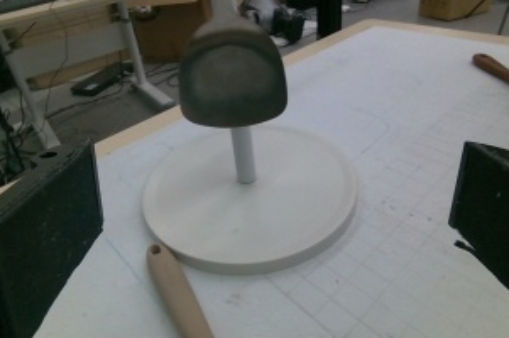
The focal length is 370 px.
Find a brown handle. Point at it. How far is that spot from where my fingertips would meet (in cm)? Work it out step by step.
Where the fingertips would meet: at (269, 158), depth: about 11.4 cm
Brown handle: at (169, 281), depth: about 27.0 cm
Ahead = object depth - fingertip depth = 27.0 - 11.4 = 15.6 cm
Right of the fingertips: about -6.0 cm
Down from the fingertips: about 10.1 cm
Straight-line distance = sqrt(ahead^2 + right^2 + down^2) = sqrt(15.6^2 + (-6.0)^2 + 10.1^2) = 19.5 cm
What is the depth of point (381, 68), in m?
0.575
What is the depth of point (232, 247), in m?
0.290
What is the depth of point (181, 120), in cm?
50.4
